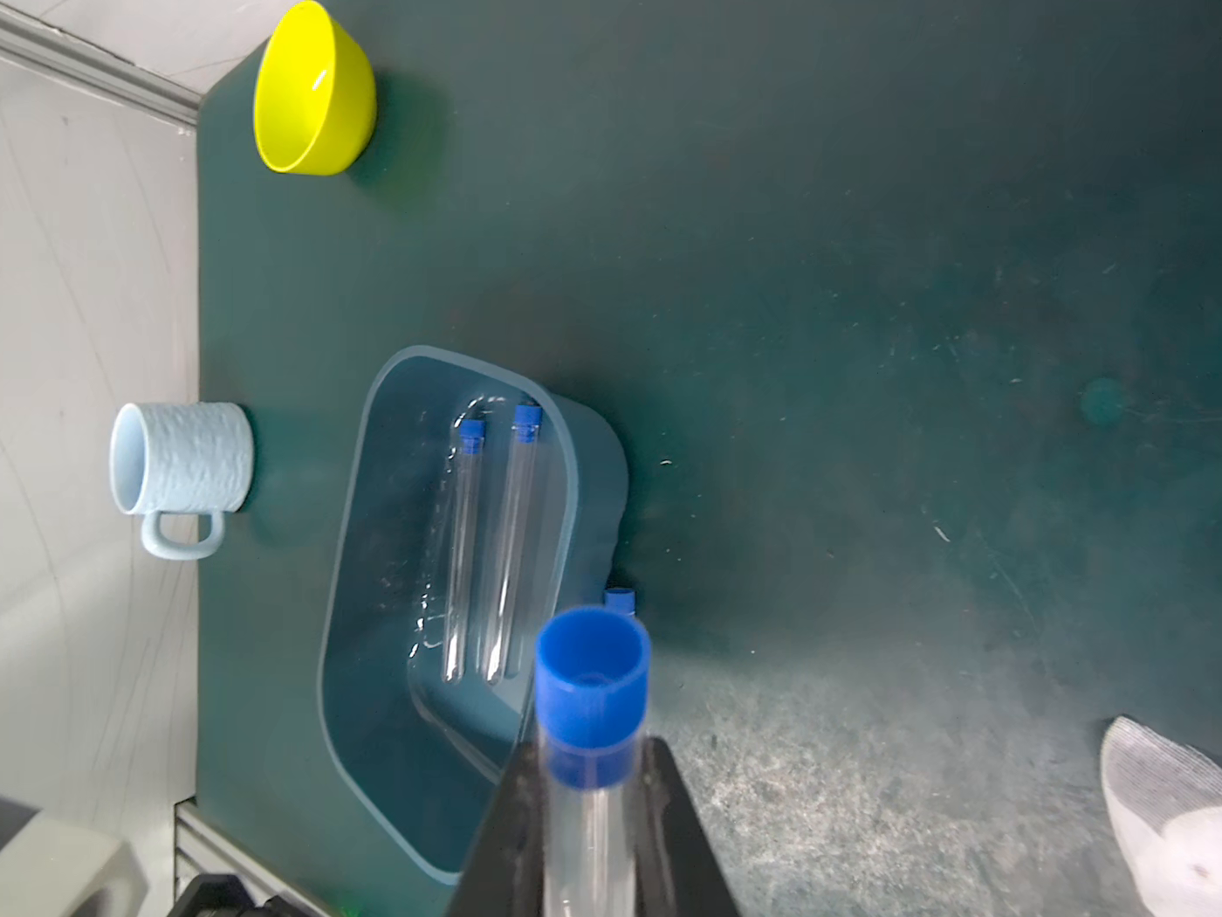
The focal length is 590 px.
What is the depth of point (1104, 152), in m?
0.206
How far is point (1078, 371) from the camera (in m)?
0.208
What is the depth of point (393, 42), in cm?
45.6
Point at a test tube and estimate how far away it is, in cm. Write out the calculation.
Pixel: (471, 431)
Endpoints: (450, 682), (471, 419)
Span in the image = √((471 - 450)² + (682 - 419)²) = 264 px
Actual span ≈ 16.1 cm
Distance = focal length × actual span / span in the image = 590 × 16.1 / 264 = 36.0 cm
